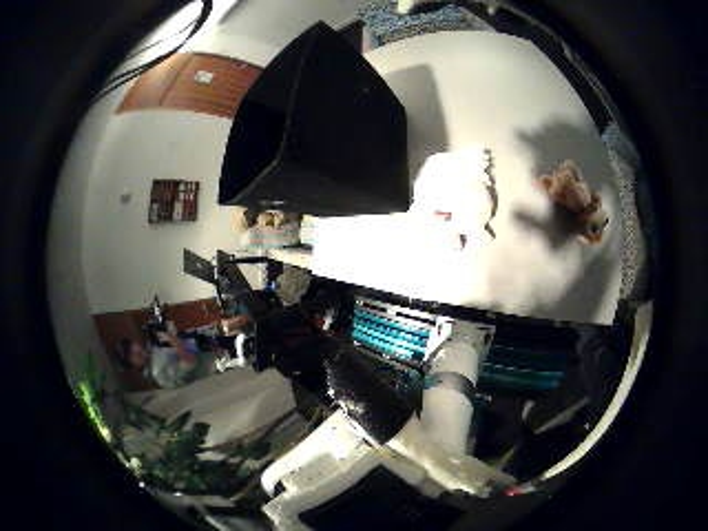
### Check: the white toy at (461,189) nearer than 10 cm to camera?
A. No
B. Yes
A. No

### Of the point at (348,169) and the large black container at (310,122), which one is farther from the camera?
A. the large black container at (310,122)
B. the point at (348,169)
B. the point at (348,169)

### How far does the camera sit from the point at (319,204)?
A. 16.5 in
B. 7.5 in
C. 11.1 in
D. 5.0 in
C. 11.1 in

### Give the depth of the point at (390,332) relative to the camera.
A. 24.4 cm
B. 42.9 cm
B. 42.9 cm

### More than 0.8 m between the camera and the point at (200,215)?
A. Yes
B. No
A. Yes

